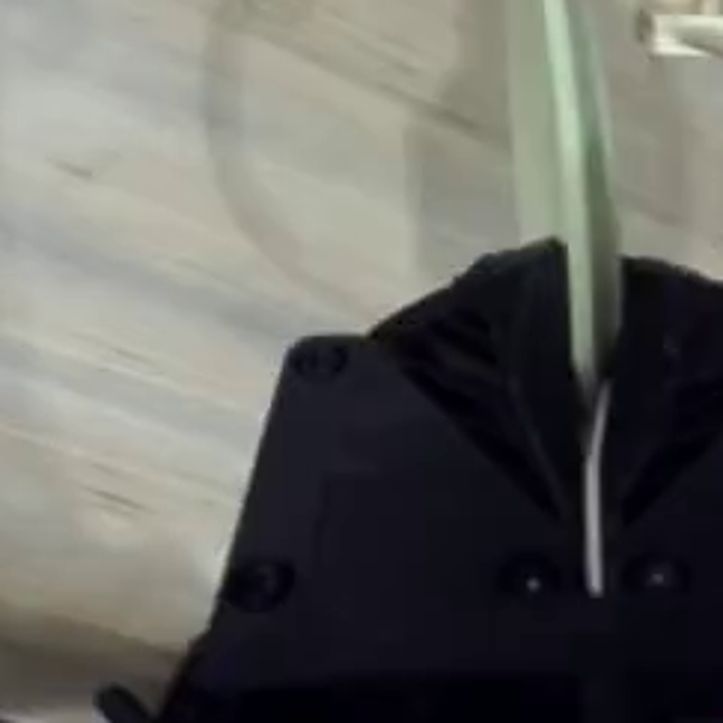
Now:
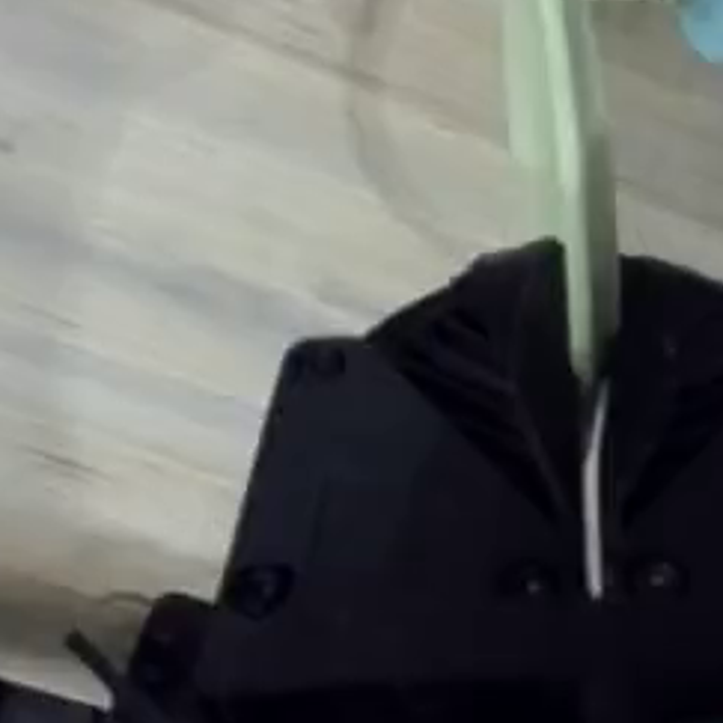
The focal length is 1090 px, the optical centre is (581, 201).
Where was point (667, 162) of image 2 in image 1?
out of view
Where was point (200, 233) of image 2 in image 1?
[278, 267]
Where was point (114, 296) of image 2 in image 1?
[183, 328]
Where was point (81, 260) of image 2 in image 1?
[152, 291]
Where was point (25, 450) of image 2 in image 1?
[73, 487]
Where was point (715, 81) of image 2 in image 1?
out of view
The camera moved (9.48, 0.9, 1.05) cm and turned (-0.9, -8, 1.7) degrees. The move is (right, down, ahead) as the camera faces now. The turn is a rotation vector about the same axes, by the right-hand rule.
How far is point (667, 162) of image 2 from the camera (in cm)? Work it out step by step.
Match in image 1: out of view, so can't triangulate
Depth by eye ~ 44.5 cm
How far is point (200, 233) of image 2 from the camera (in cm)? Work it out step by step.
Match in image 1: (278, 267)
Lens distortion: small
Corrected for the turn = (278, 267) rotated by (0.9, 8, -1.7) degrees = (439, 255)
Disparity in x = 439 - 200 = 239 px
Pixels from centre = 439 - 581 = -142 px
Depth = (focal length * move right - pixels from centre * move ahead) / disparity = (1090 * 9.48 - (-142) * 1.05) / 239 = (10333.2 - (-149.1)) / 239 = 10482.3 / 239 = 43.9 cm
